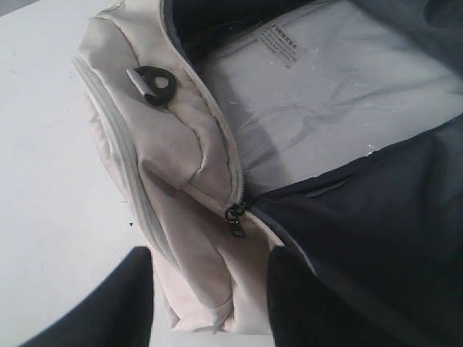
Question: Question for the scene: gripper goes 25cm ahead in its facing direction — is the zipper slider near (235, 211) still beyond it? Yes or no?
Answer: no

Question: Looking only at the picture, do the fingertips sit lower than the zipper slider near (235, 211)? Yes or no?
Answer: yes

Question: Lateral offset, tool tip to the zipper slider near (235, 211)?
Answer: right 1.9cm

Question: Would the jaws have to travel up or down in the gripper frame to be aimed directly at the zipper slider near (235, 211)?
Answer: down

